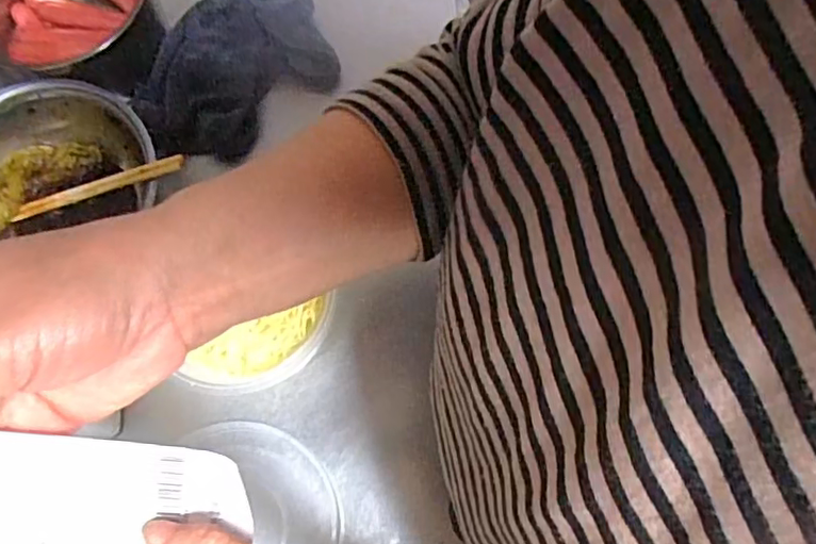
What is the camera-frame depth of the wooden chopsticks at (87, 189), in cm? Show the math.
Edge pixels: (14, 214), (185, 161)
Physical size parallel to the image plane ≈ 14.8 cm
Apparent size = √((185 - 14)² + (214 - 161)²) = 179 px
Focal length ≈ 630 px
Distance = focal length × physical size / apparent size = 630 × 14.8 / 179 = 52.1 cm
